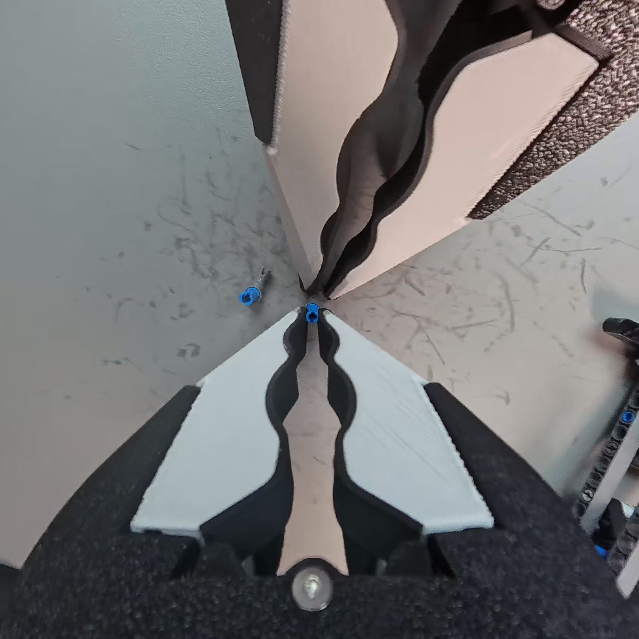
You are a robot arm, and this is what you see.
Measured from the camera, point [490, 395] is 17 centimeters away.
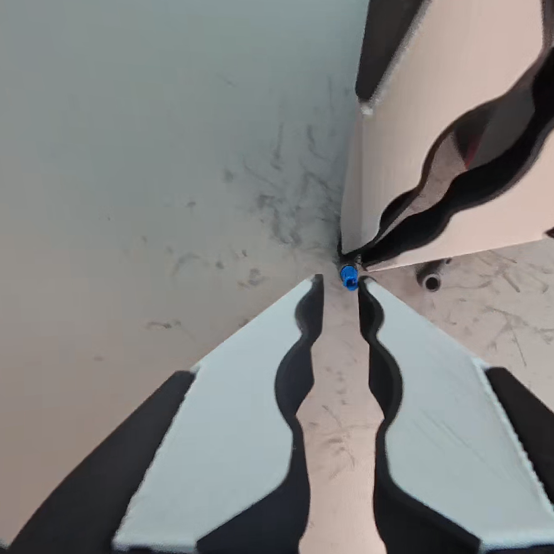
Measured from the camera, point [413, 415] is 8 centimeters away.
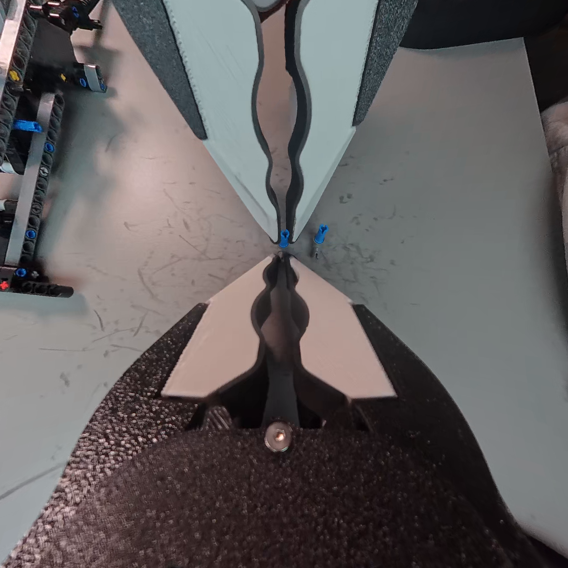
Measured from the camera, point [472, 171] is 17 centimeters away.
